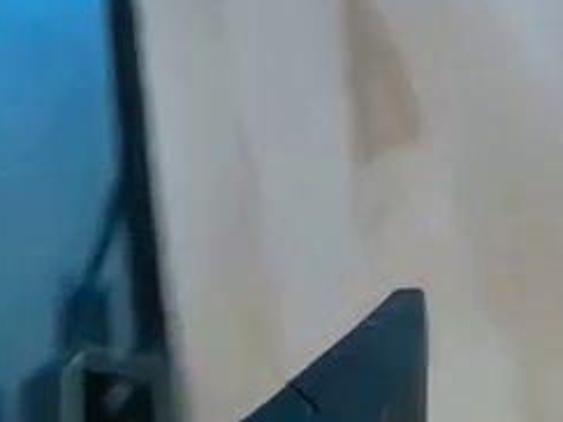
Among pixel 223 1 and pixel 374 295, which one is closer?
pixel 374 295

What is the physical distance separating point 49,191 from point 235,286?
0.151 metres

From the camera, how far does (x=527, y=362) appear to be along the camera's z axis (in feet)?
0.791

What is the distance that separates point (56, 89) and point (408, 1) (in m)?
0.220

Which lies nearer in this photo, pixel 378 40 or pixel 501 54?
pixel 501 54

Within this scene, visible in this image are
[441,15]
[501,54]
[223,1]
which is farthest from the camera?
[223,1]

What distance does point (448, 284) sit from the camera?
0.269 metres

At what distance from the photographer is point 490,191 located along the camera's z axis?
27.3cm

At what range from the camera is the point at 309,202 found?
320 millimetres

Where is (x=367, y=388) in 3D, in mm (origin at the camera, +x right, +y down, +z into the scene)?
(9, 17, 73)

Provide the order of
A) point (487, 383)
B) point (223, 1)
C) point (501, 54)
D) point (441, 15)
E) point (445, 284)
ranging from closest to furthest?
1. point (487, 383)
2. point (445, 284)
3. point (501, 54)
4. point (441, 15)
5. point (223, 1)

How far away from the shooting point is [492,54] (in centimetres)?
29.5

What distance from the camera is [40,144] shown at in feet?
1.477

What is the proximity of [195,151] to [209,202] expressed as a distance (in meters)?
0.031

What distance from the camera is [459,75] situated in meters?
0.300

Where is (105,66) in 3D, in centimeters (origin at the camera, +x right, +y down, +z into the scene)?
(-9.2, -7.9, 43.5)

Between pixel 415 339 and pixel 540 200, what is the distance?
190 millimetres

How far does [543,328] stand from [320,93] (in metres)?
0.151

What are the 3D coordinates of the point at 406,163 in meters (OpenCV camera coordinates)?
(0.051, -0.019, 0.299)

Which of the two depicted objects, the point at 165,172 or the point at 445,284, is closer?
the point at 445,284

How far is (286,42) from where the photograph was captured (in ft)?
1.194

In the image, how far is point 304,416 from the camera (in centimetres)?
6.9

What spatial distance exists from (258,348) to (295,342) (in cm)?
1.7
